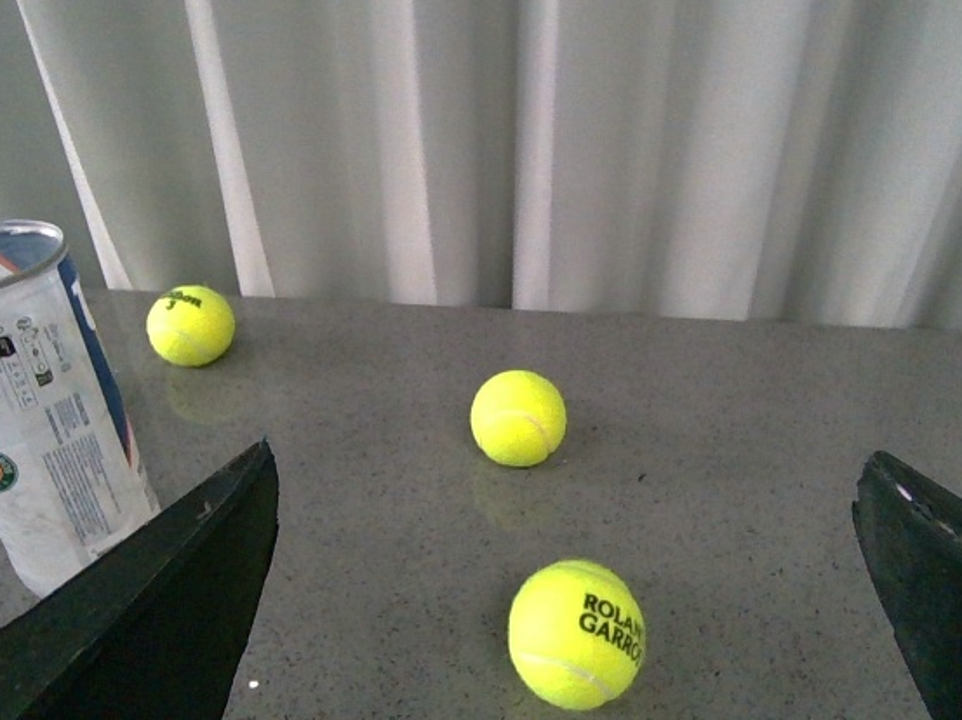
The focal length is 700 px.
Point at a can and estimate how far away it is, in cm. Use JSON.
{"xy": [35, 428], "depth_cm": 32.2}
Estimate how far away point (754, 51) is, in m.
0.556
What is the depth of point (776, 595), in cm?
40.8
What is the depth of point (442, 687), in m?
0.356
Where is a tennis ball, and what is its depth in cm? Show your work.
Position in the image: (576, 623)
Edges: (508, 634), (644, 634)
Apparent size = 644 - 508 = 136 px
Physical size ≈ 6.5 cm
Distance from the camera = focal length × physical size / apparent size = 700 × 6.5 / 136 = 33.5 cm
